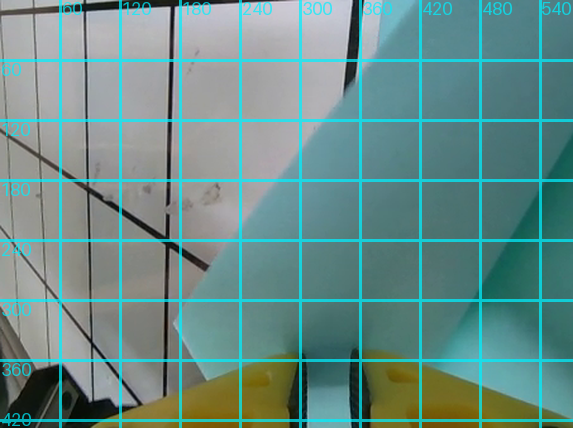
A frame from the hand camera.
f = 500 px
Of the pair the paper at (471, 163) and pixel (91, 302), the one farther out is pixel (91, 302).
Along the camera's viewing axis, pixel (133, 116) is 23.6 centimetres out.
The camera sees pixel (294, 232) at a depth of 10.0 centimetres.
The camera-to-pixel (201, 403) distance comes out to 7.3 centimetres.
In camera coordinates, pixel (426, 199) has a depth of 8.8 centimetres.
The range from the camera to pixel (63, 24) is 29.8 centimetres.
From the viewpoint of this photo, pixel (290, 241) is 10.1 centimetres away.
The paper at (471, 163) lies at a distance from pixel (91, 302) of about 28.6 centimetres.
